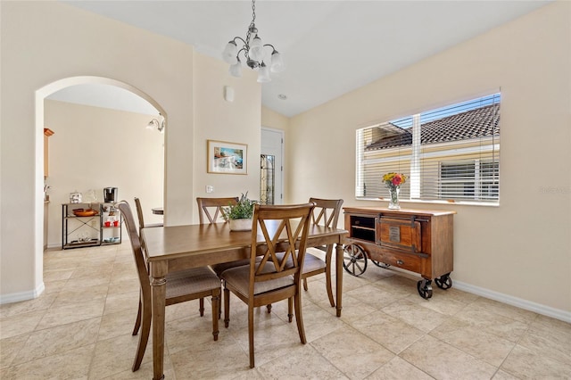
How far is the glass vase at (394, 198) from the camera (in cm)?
302.7
